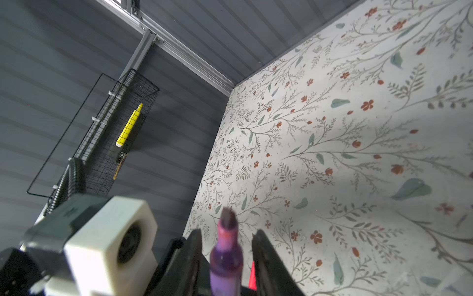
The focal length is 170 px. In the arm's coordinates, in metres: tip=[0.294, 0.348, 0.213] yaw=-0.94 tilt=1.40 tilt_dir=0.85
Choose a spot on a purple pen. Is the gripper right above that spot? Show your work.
Purple pen: pixel (227, 255)
Spot straight below the gripper: (372, 282)
Error right in the picture ≈ 0.018 m (as if seen from straight overhead; perspective puts the point's pixel left of the landing spot)
Error up in the picture ≈ -0.013 m (as if seen from straight overhead; perspective puts the point's pixel above the landing spot)
Picture right, in the arm's axes = (cos(yaw), sin(yaw)) = (cos(-0.94), sin(-0.94)) = (0.590, -0.808)
Picture up, in the arm's axes = (-sin(yaw), cos(yaw)) = (0.808, 0.590)
Move = error right · picture right + error up · picture up = 0.018 · (0.590, -0.808) + (-0.013) · (0.808, 0.590) = (0.000, -0.022) m
New position = tip + move = (0.294, 0.348) + (0.000, -0.022) = (0.294, 0.326) m
Distance to move = √(0.000² + (-0.022)²) = 0.022 m
Lined up (within 0.02 m)? 0.022 ≥ 0.02, so no
